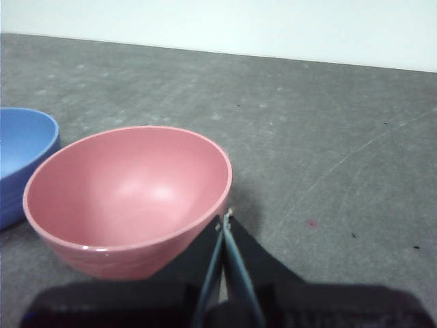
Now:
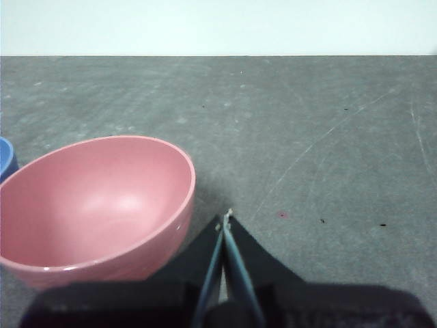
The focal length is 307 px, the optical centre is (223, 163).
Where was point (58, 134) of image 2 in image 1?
[97, 118]
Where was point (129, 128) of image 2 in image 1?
[164, 119]
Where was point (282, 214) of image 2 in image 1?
[311, 223]
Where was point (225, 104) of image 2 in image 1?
[261, 106]
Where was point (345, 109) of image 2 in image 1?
[385, 123]
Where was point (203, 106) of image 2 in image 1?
[238, 105]
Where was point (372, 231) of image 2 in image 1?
[404, 253]
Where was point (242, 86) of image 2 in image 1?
[278, 89]
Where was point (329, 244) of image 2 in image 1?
[358, 260]
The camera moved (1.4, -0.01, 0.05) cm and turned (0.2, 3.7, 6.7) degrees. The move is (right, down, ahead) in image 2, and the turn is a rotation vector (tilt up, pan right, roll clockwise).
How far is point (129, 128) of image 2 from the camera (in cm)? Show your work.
Match in image 1: (164, 119)
Lens distortion: small
With the camera's turn undone = (164, 119) rotated by (-0.2, -3.7, -6.7) degrees = (138, 128)
Shift in x = 138 - 129 = 9 px, too small to triangulate
Depth by eye ~ 45.1 cm
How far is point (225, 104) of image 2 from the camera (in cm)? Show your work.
Match in image 1: (261, 106)
Lens distortion: small
With the camera's turn undone = (261, 106) rotated by (-0.2, -3.7, -6.7) degrees = (234, 105)
Shift in x = 234 - 225 = 9 px, too small to triangulate
Depth by eye ~ 50.5 cm
